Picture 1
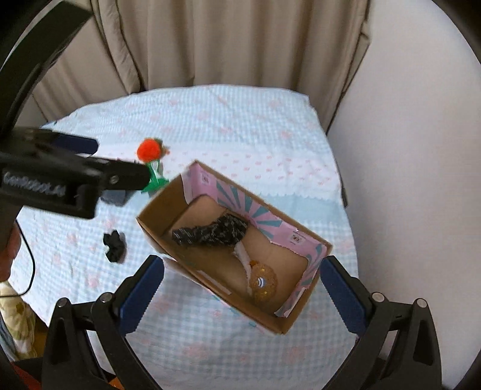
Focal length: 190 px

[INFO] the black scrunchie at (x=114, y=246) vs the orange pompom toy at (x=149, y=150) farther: orange pompom toy
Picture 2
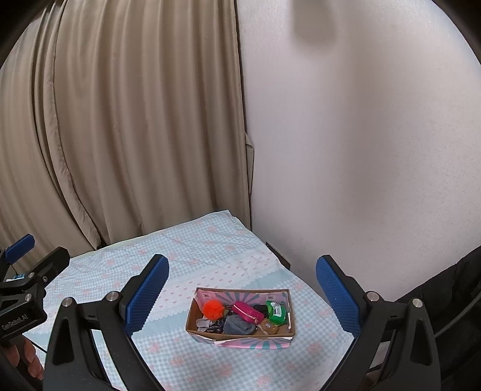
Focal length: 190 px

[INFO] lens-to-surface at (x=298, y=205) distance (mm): 782
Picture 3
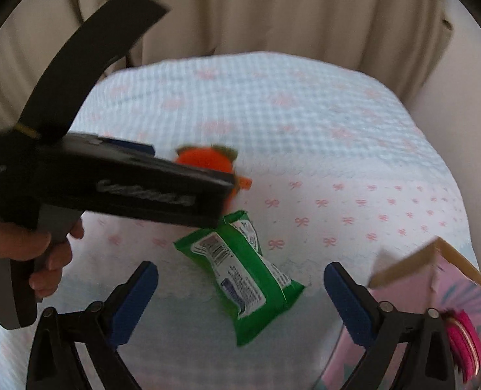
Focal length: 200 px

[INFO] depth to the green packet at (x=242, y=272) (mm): 130
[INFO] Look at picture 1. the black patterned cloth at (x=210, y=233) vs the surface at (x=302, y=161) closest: black patterned cloth at (x=210, y=233)
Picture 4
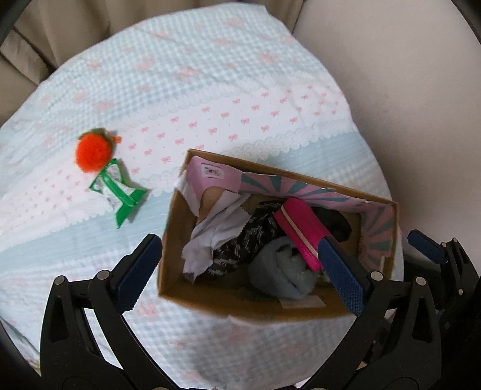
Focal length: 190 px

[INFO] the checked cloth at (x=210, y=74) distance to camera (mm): 349
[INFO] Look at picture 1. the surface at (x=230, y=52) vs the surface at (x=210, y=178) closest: surface at (x=210, y=178)
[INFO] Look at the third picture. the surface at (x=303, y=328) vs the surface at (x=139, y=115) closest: surface at (x=303, y=328)
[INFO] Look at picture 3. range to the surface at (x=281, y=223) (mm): 191
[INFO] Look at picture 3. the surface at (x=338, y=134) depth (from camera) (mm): 275
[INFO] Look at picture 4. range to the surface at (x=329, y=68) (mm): 490
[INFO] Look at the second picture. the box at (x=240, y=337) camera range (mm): 398
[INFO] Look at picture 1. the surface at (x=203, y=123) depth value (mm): 563
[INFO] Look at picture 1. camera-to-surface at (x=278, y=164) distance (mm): 482
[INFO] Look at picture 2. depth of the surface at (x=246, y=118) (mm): 964
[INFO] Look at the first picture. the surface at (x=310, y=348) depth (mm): 262
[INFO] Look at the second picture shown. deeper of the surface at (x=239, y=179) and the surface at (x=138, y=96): surface at (x=239, y=179)
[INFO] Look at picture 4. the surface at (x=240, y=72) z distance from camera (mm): 356
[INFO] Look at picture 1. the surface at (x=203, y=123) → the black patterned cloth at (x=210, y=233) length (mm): 388
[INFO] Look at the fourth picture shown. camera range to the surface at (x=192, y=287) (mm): 226
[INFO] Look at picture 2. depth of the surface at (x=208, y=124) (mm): 989
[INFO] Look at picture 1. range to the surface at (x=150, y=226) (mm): 332
